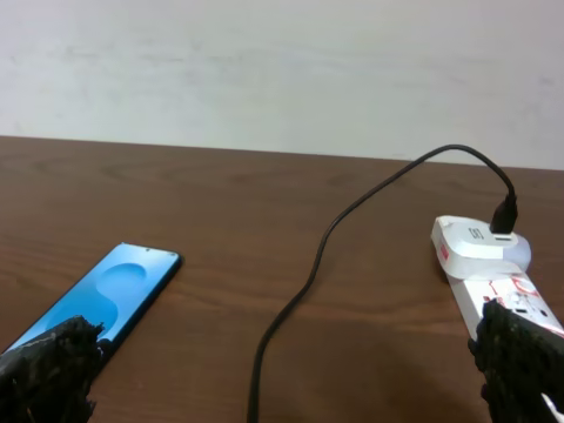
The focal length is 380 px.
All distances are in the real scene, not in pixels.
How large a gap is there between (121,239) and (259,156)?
0.853 ft

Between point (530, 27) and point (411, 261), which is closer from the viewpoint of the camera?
point (411, 261)

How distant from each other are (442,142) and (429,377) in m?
0.401

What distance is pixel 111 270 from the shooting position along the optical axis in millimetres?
350

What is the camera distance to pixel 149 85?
0.588 metres

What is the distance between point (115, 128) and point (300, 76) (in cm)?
32.1

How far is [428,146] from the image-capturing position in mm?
581

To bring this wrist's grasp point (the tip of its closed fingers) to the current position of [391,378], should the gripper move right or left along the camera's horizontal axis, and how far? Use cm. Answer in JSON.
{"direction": "right", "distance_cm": 7.9}

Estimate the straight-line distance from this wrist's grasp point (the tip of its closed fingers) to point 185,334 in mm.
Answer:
228

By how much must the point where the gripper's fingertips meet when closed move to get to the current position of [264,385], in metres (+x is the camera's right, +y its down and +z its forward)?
(-0.010, 0.087, 0.169)

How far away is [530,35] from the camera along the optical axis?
1.616 feet

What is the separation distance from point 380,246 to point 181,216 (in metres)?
0.228

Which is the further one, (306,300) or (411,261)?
(411,261)

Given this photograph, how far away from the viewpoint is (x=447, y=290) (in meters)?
0.346

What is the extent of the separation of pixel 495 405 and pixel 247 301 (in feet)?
0.847

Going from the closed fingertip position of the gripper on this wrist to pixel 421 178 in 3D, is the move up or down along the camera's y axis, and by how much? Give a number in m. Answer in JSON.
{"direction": "up", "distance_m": 0.082}

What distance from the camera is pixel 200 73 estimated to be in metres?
0.569

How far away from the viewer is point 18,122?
0.651m

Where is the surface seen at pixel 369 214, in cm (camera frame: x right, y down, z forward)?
(10.4, 0.3, 45.6)

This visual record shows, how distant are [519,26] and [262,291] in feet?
1.547

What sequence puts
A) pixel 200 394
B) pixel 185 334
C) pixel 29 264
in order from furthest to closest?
pixel 29 264
pixel 185 334
pixel 200 394

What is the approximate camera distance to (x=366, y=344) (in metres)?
0.294

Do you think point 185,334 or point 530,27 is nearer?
point 185,334

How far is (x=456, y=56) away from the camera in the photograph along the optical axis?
515mm

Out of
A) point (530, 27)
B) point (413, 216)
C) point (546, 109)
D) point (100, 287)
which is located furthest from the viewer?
point (546, 109)

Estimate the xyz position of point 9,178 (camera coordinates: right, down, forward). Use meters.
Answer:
(-0.386, -0.048, 0.531)

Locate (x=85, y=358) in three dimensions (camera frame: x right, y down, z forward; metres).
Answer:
(-0.046, 0.035, 0.089)
